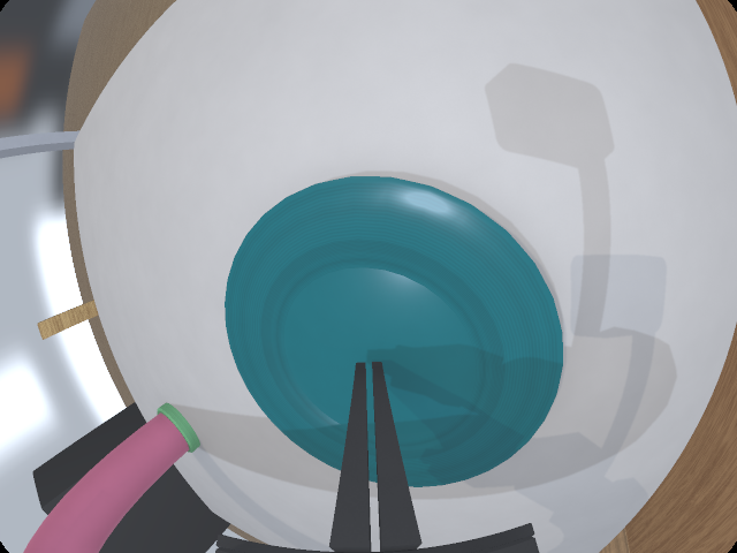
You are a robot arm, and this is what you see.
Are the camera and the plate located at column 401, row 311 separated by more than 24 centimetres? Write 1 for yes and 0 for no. 0
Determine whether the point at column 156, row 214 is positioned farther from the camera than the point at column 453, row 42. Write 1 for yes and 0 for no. 1
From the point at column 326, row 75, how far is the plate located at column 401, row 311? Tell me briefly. It's about 14.3 centimetres.
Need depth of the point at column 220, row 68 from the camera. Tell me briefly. Looks like 15.4 centimetres.
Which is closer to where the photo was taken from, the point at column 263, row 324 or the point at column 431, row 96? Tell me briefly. The nearer one is the point at column 431, row 96.
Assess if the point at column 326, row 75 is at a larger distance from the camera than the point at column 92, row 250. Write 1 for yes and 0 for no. 0
